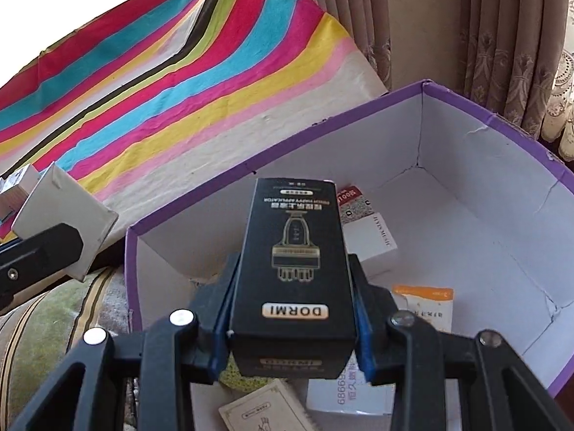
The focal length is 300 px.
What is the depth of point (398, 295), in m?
0.214
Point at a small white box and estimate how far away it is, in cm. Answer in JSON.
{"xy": [367, 236], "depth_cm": 24.7}
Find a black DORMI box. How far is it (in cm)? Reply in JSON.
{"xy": [293, 316], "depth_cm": 8.2}
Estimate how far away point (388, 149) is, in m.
0.294
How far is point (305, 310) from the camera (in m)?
0.084
